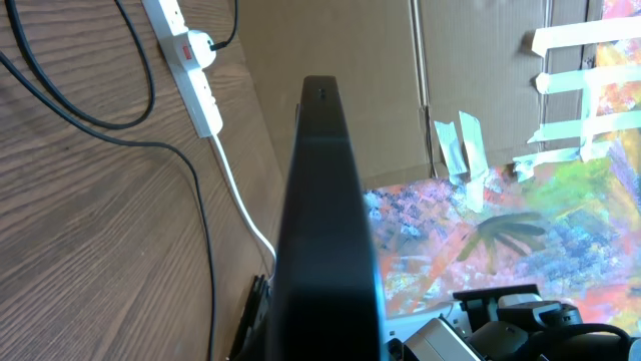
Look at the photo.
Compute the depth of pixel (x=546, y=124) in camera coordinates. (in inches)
~35.5 in.
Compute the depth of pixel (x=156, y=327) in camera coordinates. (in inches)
~2.5 in.
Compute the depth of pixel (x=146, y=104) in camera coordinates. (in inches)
~15.5 in.
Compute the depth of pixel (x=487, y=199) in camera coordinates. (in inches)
~39.9 in.
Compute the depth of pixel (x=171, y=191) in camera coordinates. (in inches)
~16.2 in.
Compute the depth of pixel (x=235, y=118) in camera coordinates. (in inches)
~27.1 in.
